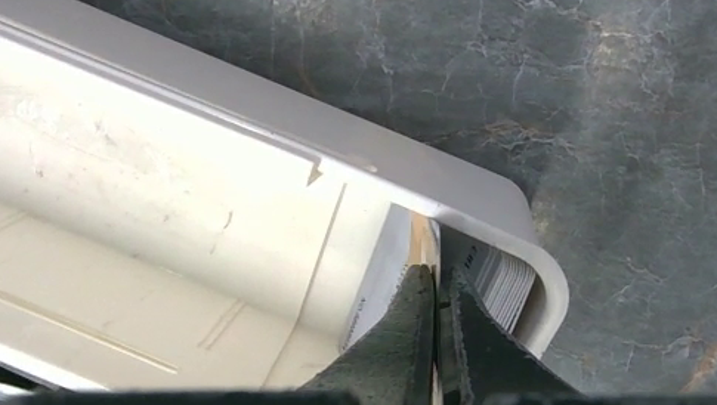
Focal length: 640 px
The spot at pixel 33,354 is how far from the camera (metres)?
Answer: 0.197 metres.
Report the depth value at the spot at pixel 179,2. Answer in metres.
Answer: 0.212 metres.
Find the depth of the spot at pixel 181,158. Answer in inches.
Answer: 8.9 inches.
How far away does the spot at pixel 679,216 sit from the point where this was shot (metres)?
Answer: 0.194 metres.
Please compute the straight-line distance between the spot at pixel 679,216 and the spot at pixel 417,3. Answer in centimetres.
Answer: 10.7 centimetres.
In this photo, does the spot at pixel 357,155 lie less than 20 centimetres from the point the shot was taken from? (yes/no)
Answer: Yes.
